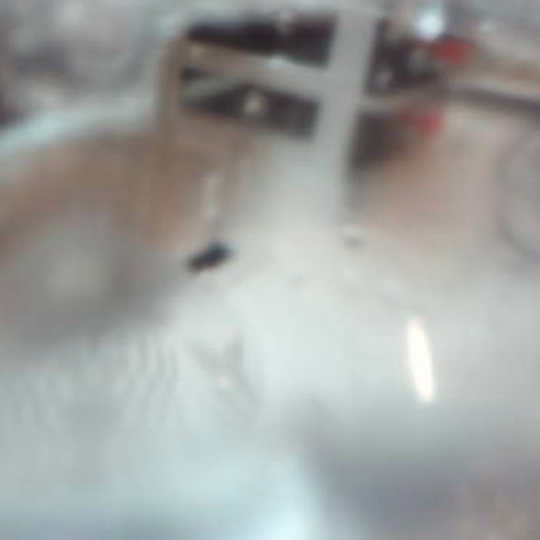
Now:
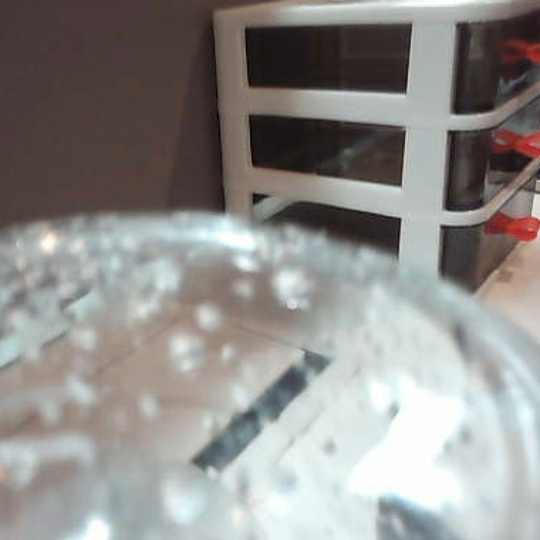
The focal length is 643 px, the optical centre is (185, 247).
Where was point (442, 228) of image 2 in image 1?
[358, 114]
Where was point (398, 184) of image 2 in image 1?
[324, 66]
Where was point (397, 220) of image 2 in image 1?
[317, 104]
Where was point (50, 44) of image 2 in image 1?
out of view
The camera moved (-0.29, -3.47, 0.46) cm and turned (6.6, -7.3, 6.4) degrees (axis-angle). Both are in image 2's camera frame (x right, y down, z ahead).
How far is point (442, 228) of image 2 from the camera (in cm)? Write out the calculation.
Same point in image 1: (358, 114)
Lens distortion: small
With the camera's turn undone = (358, 114) rotated by (-6.6, 7.3, -6.4) degrees = (433, 162)
Disparity in y = 162 - 228 = -66 px
Pixels from centre = 162 - 247 = -85 px
Depth = (focal length * move down - pixels from centre * move ahead) / disparity = (643 * (-3.47) - (-85) * 0.46) / (-66) = (-2231.21 - (-39.1)) / (-66) = -2192.11 / (-66) = 33.2 cm
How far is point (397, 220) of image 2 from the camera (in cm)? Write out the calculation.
Same point in image 1: (317, 104)
Lens distortion: small
With the camera's turn undone = (317, 104) rotated by (-6.6, 7.3, -6.4) degrees = (388, 158)
Disparity in y = 158 - 220 = -62 px
Pixels from centre = 158 - 247 = -89 px
Depth = (focal length * move down - pixels from centre * move ahead) / disparity = (643 * (-3.47) - (-89) * 0.46) / (-62) = (-2231.21 - (-40.94)) / (-62) = -2190.27 / (-62) = 35.3 cm
